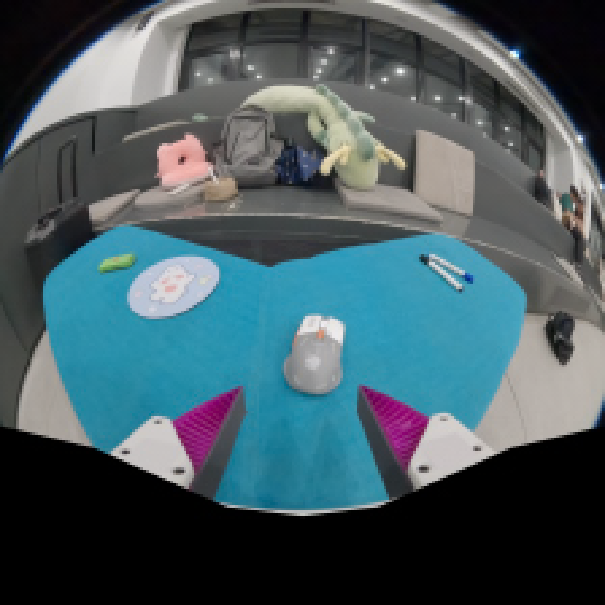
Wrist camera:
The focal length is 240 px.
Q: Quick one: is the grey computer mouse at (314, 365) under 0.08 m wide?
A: yes
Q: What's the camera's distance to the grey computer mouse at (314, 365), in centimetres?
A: 26.2 cm
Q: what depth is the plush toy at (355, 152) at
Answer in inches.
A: 32.7 in
